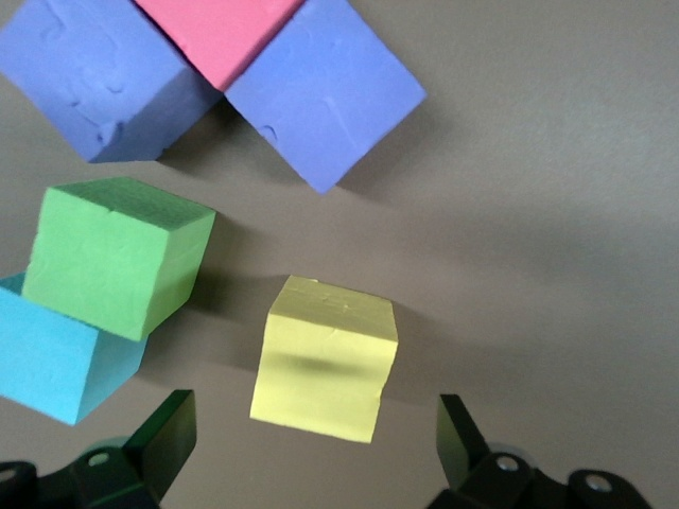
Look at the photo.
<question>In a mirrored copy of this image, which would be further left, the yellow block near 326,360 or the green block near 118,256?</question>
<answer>The yellow block</answer>
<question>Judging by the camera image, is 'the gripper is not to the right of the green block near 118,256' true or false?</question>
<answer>False</answer>
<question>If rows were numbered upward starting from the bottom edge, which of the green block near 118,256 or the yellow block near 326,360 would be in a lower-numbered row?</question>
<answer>The yellow block</answer>
